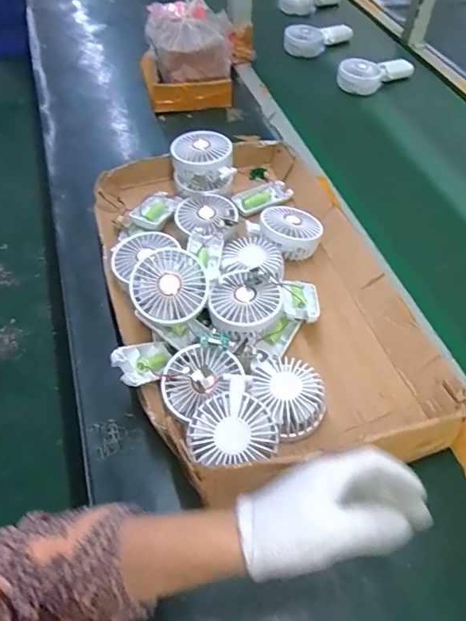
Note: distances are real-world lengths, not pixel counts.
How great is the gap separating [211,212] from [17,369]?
3.036 ft

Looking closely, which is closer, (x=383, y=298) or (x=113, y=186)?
(x=383, y=298)

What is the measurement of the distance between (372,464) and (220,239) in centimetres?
38.2

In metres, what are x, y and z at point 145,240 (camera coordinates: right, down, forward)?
(-0.114, -0.093, 0.623)

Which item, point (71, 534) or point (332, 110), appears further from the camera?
point (332, 110)

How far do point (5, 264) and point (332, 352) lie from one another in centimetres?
133.8

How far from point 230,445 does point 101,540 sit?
136mm

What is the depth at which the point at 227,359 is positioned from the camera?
0.521 m

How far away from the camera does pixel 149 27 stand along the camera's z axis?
2.891 feet

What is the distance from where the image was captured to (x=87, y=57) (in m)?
1.174

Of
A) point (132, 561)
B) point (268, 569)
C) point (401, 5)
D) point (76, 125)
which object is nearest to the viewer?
point (268, 569)

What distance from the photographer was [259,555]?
301mm

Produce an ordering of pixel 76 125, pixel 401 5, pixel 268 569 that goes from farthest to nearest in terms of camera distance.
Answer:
pixel 401 5
pixel 76 125
pixel 268 569

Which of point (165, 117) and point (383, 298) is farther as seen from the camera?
point (165, 117)

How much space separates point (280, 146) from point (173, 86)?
10.19 inches

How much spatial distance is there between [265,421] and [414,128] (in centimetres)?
73.4

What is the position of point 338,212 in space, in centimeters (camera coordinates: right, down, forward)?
(15.5, -14.4, 68.6)

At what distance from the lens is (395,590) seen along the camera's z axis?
42.8cm

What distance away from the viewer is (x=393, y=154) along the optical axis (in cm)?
88.5

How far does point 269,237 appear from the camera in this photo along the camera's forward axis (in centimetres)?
64.3

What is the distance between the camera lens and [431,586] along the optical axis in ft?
1.402

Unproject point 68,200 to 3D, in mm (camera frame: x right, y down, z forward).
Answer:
(-258, -174, 752)

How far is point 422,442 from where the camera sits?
1.521ft
